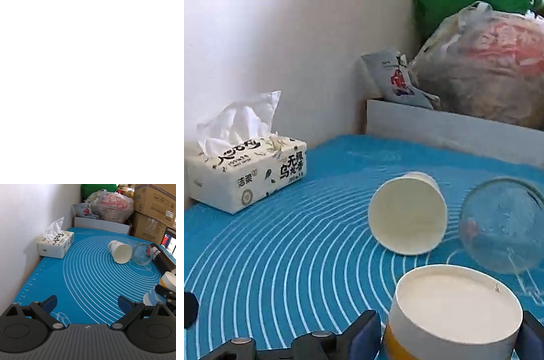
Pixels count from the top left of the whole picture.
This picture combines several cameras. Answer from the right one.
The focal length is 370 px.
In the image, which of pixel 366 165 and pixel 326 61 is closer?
pixel 366 165

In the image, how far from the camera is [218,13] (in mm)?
390

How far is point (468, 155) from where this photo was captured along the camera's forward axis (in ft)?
2.016

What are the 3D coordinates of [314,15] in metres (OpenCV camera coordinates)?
(-0.089, -0.262, 0.546)

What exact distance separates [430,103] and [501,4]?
28.4 cm

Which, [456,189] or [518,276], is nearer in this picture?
[518,276]

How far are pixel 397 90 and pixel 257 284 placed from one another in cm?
47.3

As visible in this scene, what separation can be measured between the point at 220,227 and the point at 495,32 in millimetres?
587

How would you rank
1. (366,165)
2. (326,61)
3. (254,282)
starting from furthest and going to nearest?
(326,61) > (366,165) > (254,282)

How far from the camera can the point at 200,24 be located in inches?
14.72

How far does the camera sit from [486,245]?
308mm

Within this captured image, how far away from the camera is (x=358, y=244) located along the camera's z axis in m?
0.336

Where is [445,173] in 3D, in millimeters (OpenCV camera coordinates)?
(117, -10, 526)

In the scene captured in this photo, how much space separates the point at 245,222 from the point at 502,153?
43.3cm

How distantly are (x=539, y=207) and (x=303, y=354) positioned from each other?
0.842 ft

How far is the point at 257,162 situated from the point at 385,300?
0.727 ft

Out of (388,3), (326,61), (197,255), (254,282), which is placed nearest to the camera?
(254,282)

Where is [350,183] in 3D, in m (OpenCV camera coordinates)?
(-0.017, 0.004, 0.475)

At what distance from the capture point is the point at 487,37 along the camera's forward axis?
25.77 inches

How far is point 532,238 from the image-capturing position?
0.956 ft

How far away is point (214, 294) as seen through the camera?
263mm

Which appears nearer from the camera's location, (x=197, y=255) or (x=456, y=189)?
(x=197, y=255)

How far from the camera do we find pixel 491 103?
0.624 m
